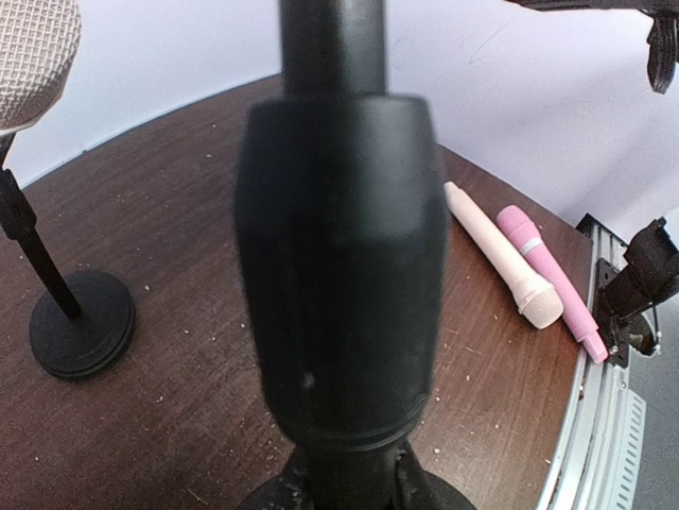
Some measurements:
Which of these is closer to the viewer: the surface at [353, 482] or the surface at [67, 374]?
The surface at [353, 482].
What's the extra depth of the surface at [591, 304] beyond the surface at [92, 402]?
192 mm.
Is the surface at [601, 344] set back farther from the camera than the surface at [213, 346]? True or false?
True.
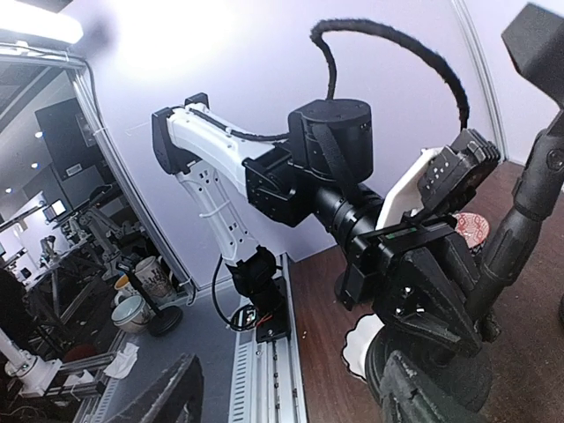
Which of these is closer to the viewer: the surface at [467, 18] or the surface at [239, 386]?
The surface at [239, 386].
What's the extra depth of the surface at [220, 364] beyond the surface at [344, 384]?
137 mm.
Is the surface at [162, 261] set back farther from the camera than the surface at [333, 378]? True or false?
True.
